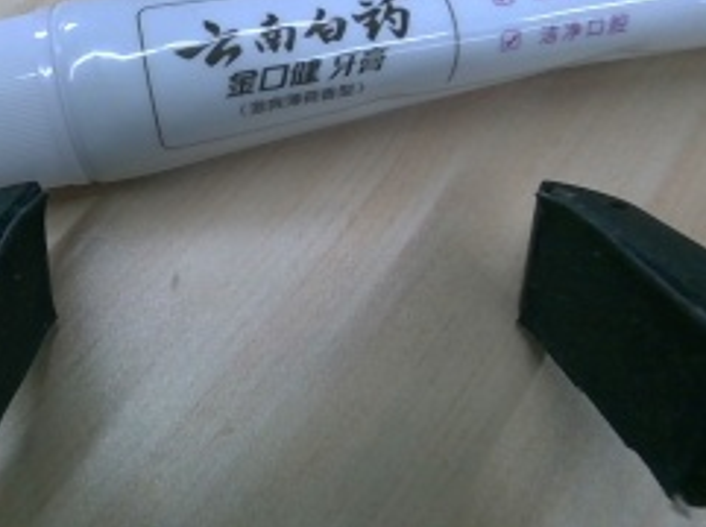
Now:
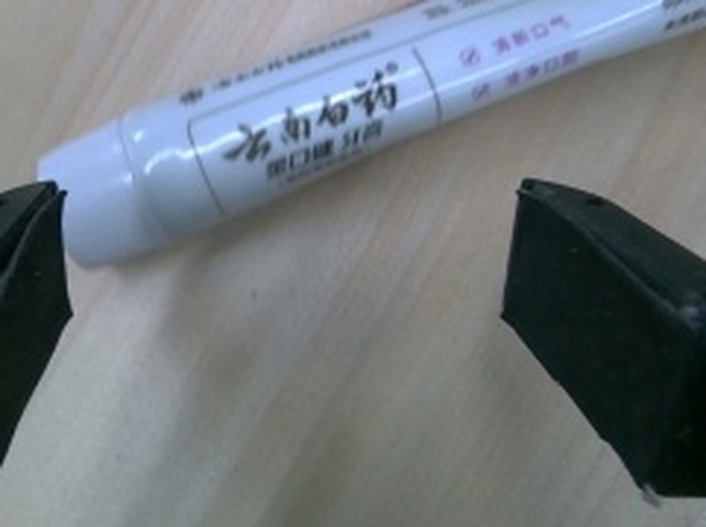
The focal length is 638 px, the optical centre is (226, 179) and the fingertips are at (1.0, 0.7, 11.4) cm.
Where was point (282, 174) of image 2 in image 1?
[248, 95]
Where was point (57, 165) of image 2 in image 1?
out of view
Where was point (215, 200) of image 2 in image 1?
[155, 121]
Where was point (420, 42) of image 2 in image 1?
out of view
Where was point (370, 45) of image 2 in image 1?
out of view
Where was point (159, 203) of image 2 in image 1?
[81, 115]
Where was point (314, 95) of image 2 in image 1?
[306, 5]
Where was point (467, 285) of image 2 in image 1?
[464, 290]
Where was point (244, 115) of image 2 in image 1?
[213, 12]
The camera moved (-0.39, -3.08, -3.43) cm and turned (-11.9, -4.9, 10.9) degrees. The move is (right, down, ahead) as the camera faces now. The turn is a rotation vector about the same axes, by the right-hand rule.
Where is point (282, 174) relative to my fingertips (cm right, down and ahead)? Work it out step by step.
In image 1: (248, 95)
Lens distortion: small
Without the rotation = (248, 95) rotated by (11.9, 4.9, -10.9) degrees = (275, -54)
Parallax in y = -54 - 174 = -228 px
Pixels from centre = -54 - 179 = -233 px
Depth = (focal length × move down - pixels from centre × move ahead) / parallax = (638 × (-3.08) - (-233) × (-3.43)) / (-228) = (-1965.04 - 799.19) / (-228) = -2764.23 / (-228) = 12.1 cm
Right of the camera = (x - centre x) × depth / focal length = (282 - 226) × 12.1 / 638 = 1.1 cm
Down from the camera = (y - centre y) × depth / focal length = (174 - 179) × 12.1 / 638 = -0.1 cm
From the fingertips = (right, down, depth) - fingertips = (1.1, -0.1, 12.1) - (1.0, 0.7, 11.4) = (0.1, -0.8, 0.7) cm
Between the fingers? maybe
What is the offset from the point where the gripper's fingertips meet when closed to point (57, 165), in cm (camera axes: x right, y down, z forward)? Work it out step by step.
In image 1: out of view, so can't triangulate
Estimated depth ≈ 12.9 cm
Right of the camera = (x - centre x) × depth / focal length = (57 - 226) × 12.9 / 638 = -3.4 cm
Down from the camera = (y - centre y) × depth / focal length = (165 - 179) × 12.9 / 638 = -0.3 cm
From the fingertips = (right, down, depth) - fingertips = (-3.4, -0.3, 12.9) - (1.0, 0.7, 11.4) = (-4.4, -1.0, 1.5) cm
Between the fingers? no
